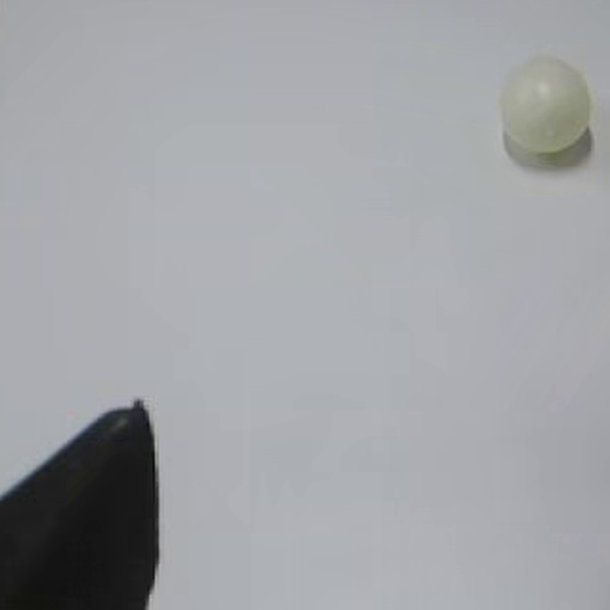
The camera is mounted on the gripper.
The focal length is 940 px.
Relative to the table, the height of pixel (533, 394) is 0 millimeters.
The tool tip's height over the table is 244 millimeters.
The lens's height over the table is 354 millimeters.
